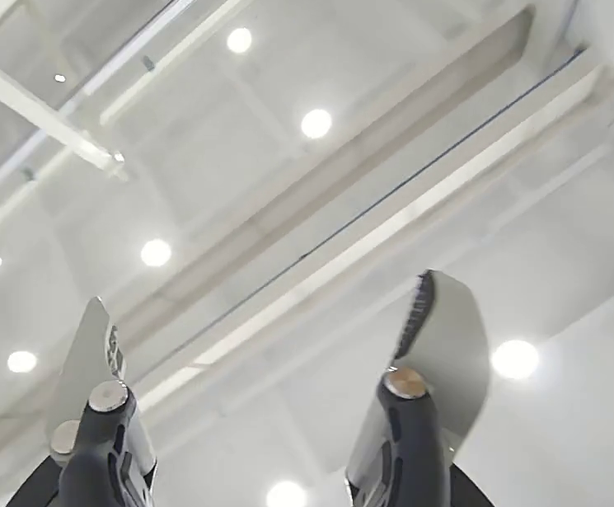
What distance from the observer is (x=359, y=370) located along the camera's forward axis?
375.7 centimetres

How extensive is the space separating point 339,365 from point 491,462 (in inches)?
59.47

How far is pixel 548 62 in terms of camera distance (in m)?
4.048

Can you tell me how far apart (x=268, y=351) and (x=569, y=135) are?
361.4cm

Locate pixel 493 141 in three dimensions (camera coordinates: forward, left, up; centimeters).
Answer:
(356.5, -155.5, 95.6)

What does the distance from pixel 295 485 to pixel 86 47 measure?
525.1cm

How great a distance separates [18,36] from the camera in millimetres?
4228

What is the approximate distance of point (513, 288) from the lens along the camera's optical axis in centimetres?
359.1

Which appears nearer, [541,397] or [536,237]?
[541,397]

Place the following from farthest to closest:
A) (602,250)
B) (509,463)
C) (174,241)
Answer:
(174,241), (602,250), (509,463)

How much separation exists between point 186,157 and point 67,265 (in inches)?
70.53

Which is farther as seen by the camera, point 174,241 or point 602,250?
point 174,241

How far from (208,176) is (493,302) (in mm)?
3040

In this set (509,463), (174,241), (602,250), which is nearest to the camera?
(509,463)

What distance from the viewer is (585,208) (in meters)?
3.641

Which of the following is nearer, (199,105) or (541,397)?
(541,397)

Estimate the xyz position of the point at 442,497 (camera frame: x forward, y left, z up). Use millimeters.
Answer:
(69, -24, -44)

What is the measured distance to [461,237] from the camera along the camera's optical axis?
3.908 meters

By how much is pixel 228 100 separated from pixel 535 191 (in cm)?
321.6

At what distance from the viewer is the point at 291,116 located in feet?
13.624

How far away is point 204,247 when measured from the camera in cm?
380.7

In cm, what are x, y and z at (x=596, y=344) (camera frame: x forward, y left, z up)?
(317.8, -227.4, -72.0)

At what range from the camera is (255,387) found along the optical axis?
392.5 centimetres
